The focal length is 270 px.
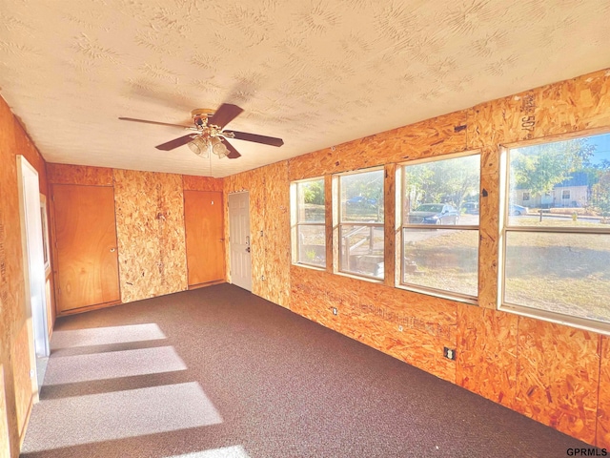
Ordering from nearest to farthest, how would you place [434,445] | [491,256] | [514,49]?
1. [514,49]
2. [434,445]
3. [491,256]

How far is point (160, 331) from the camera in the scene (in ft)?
12.5

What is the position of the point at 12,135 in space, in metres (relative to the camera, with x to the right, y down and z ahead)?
(-2.46, -0.78, 2.26)

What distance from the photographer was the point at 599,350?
179 cm

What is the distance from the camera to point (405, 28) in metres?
1.32

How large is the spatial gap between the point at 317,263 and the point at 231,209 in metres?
2.92

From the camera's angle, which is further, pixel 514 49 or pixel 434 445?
pixel 434 445

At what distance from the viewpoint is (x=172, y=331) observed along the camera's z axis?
3.79 metres

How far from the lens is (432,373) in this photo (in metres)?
2.67

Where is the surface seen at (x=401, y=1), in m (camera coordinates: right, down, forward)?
(0.42, -0.98, 1.16)

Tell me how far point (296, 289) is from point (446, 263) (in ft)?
7.70

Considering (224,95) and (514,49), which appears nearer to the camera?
(514,49)

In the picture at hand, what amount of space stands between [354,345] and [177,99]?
3.13m

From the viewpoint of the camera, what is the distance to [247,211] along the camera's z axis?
5.57m

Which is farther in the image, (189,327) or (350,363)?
(189,327)

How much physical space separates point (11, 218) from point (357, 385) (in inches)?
125

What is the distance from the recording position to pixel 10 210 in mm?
2049

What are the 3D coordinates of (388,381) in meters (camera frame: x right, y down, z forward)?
(0.80, 1.46, 2.57)

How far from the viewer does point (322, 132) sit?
2980 millimetres

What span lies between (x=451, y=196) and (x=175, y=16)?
252 centimetres

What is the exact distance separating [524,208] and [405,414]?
74.9 inches

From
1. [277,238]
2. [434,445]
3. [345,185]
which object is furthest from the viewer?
[277,238]

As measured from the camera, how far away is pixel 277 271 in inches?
186
